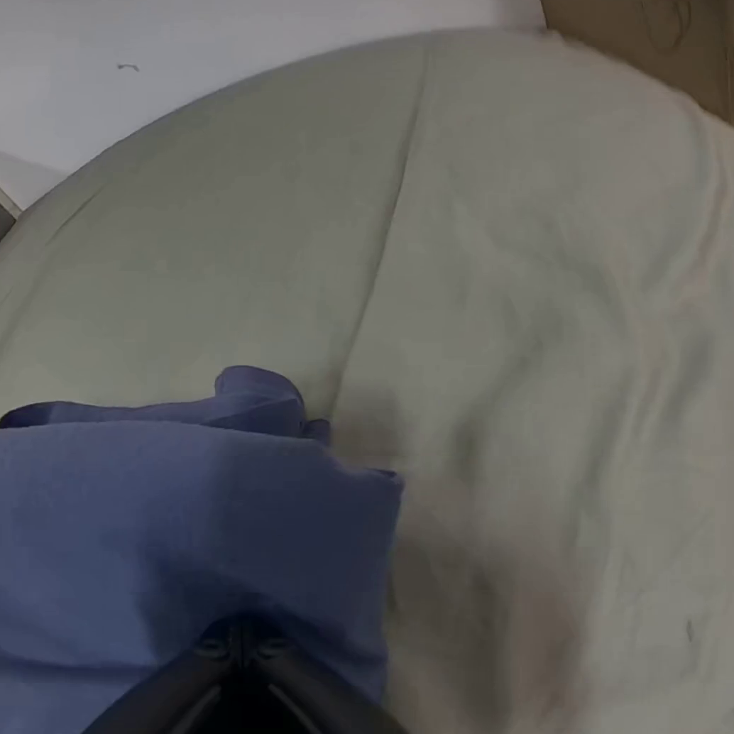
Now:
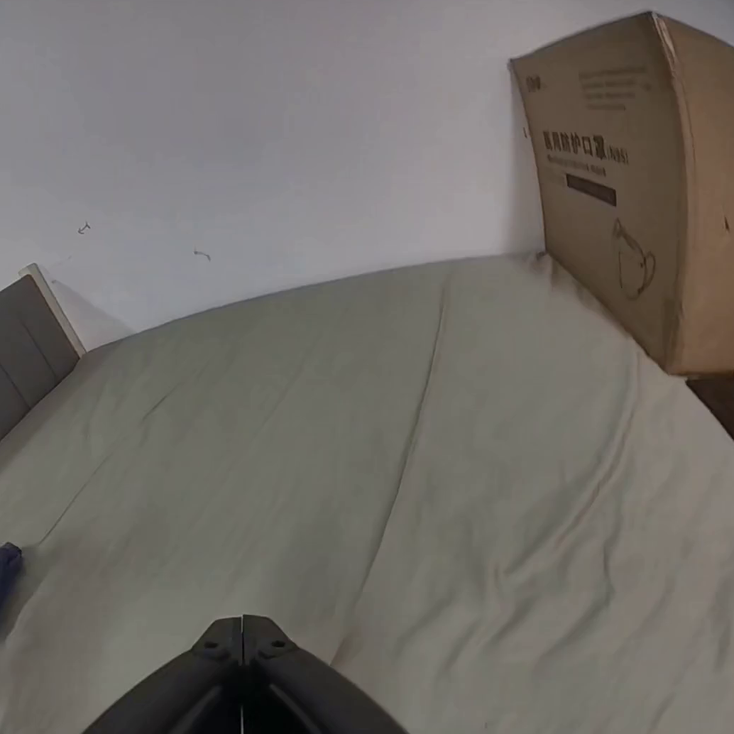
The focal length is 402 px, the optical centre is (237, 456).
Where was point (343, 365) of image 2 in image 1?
[303, 108]
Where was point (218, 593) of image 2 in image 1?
[107, 401]
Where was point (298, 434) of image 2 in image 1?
[240, 176]
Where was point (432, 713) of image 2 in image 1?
[566, 617]
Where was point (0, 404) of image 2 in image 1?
out of view
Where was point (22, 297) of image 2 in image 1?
out of view
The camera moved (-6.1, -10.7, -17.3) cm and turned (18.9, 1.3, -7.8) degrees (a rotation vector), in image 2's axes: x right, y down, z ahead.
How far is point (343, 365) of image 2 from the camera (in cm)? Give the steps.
Same point in image 1: (303, 108)
Lens distortion: too large to triangulate
Depth ~ 63.7 cm
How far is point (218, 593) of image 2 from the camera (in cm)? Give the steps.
Same point in image 1: (107, 401)
Lens distortion: small
Corrected for the turn = (107, 401) rotated by (-18.9, -1.3, 7.8) degrees = (96, 516)
Disparity in x = 96 - 218 = -122 px
Pixels from centre = 96 - 237 = -141 px
Depth = (focal length * move right - pixels from centre * move ahead) / disparity = (402 * (-6.1) - (-141) * (-17.3)) / (-122) = (-2452.2 - 2439.3) / (-122) = -4891.5 / (-122) = 40.1 cm
